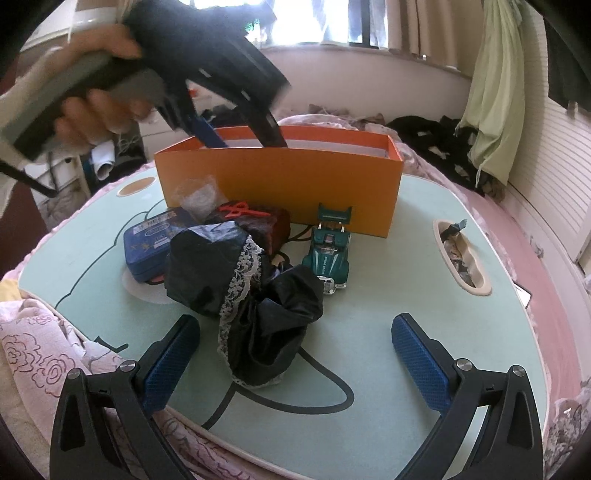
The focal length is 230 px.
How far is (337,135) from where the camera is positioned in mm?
250

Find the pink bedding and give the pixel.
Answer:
(33,354)

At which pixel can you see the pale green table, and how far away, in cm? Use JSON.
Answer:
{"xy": [406, 280], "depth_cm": 14.3}

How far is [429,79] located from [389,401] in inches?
59.42

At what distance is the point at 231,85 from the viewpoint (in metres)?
0.11

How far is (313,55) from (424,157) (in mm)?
887

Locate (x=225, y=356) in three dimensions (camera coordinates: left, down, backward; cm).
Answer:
(3.0, 4.6, -8.9)

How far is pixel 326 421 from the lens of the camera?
0.08m

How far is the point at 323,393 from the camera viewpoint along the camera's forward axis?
8.8 centimetres

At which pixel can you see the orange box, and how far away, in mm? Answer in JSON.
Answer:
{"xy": [280, 192], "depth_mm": 180}

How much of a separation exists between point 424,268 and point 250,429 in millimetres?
153

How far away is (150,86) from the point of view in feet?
0.31

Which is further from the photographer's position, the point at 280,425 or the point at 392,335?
the point at 392,335

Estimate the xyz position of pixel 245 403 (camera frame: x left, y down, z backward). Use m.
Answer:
(0.022, 0.068, -0.084)

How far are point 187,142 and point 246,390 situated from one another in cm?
28.1

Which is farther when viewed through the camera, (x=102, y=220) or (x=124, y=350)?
(x=102, y=220)

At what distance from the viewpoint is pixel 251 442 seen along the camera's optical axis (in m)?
0.07

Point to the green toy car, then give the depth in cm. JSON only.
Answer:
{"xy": [328, 254], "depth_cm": 13.6}

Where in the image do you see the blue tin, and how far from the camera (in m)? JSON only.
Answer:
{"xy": [155, 240], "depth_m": 0.149}

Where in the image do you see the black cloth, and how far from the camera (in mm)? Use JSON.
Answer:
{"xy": [243, 280], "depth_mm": 93}

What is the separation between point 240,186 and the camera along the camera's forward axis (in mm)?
185

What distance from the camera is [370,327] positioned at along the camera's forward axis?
0.379 feet

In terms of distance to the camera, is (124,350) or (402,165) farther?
(402,165)
